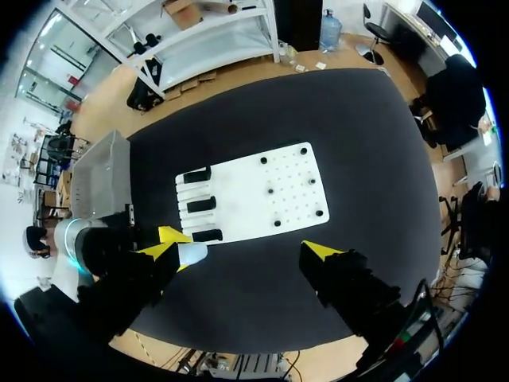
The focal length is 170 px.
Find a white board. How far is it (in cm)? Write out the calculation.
Position in the image: (254, 195)
Opposite edges: (240, 158), (259, 237)
Size in the image = √((259 − 240)² + (237 − 158)²) = 81 px
Physical size ≈ 15.9 cm
Distance from the camera = focal length × physical size / size in the image = 170 × 15.9 / 81 = 33.4 cm
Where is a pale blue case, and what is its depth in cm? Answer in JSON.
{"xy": [192, 253], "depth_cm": 16.4}
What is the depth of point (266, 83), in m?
0.358
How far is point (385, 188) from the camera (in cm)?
26.7
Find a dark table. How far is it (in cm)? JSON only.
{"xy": [366, 159], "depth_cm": 28.6}
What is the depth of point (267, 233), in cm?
30.3
